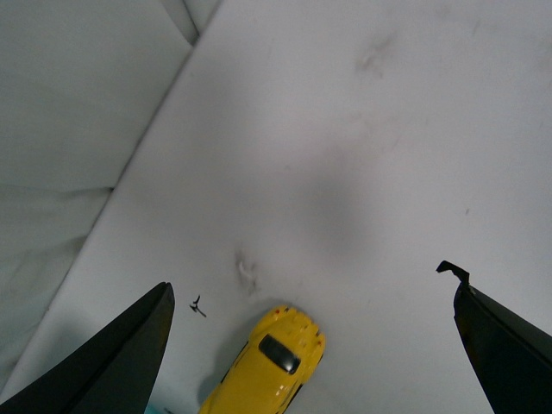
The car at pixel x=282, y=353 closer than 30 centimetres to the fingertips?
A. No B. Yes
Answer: B
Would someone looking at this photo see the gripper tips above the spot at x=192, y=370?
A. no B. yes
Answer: B
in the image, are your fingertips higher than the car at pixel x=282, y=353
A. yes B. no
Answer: A
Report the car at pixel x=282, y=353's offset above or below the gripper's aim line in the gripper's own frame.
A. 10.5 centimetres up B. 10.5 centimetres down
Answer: B
